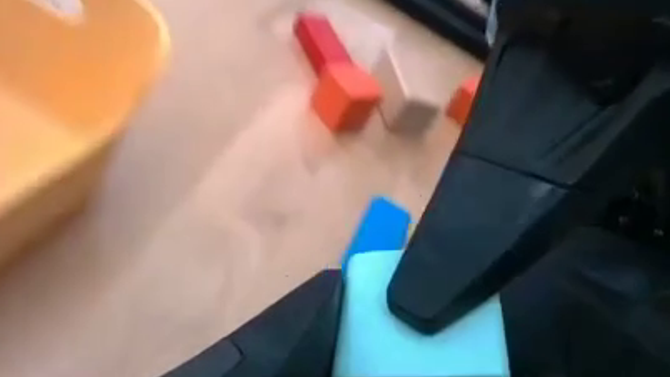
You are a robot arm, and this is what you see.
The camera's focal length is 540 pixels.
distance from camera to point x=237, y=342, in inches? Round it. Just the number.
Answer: 3
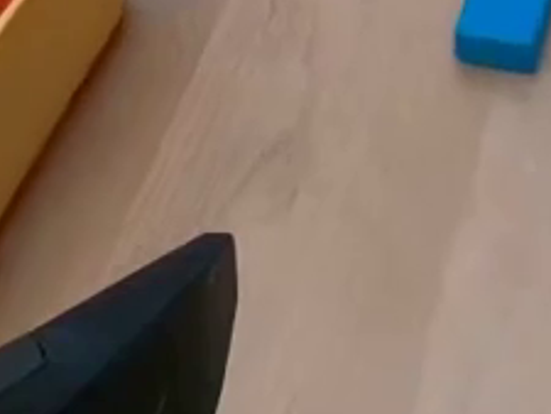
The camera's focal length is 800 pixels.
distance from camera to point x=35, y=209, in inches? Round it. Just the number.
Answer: 10
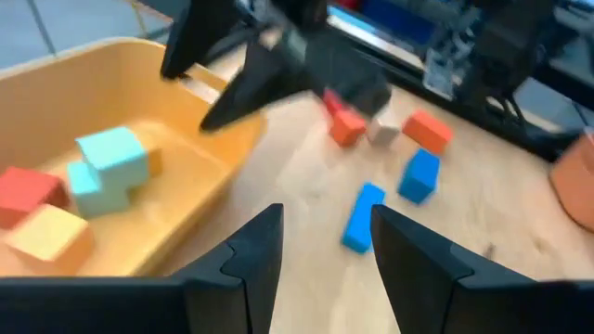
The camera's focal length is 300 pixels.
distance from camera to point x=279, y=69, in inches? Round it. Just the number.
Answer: 6
